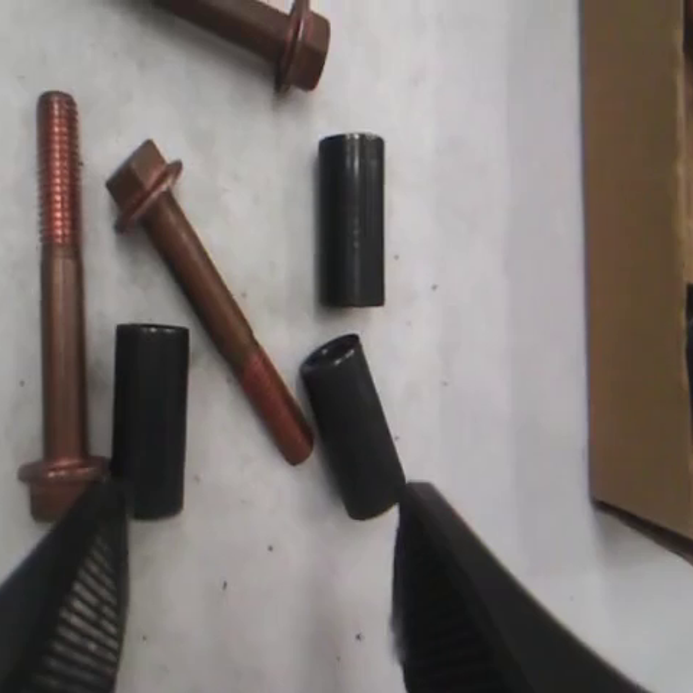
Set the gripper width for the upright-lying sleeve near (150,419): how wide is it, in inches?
~0.6 in
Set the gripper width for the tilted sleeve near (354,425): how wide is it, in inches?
~0.6 in
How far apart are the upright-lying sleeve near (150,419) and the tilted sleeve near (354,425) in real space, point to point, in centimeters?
~4.7 cm
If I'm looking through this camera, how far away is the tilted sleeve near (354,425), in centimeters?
~16.7 cm
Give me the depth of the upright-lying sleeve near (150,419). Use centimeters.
~15.4 cm
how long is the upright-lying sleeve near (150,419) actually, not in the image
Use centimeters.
~4.2 cm
